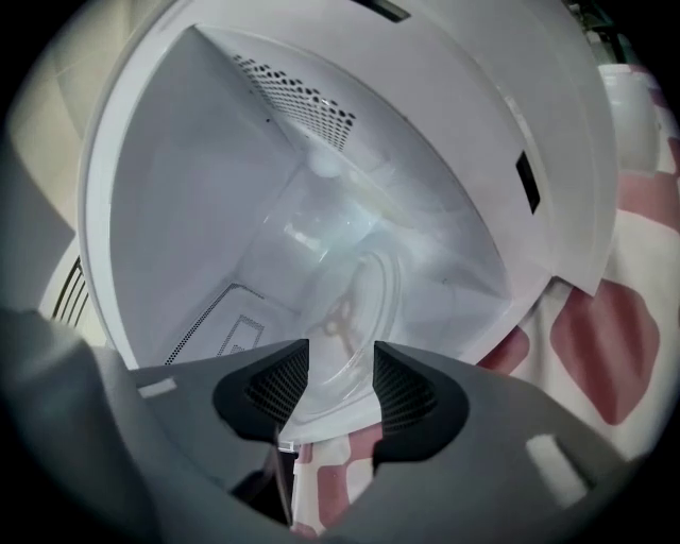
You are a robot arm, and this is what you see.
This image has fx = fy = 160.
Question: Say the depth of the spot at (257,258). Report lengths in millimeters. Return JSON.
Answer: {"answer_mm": 334}

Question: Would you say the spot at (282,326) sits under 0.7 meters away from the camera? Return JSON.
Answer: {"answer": true}

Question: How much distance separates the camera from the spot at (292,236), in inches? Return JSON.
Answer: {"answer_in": 13.6}

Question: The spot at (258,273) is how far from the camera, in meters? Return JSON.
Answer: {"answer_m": 0.340}

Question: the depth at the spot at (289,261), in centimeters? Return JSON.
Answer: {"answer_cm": 35.6}

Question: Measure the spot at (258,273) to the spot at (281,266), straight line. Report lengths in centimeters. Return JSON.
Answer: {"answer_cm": 5.4}

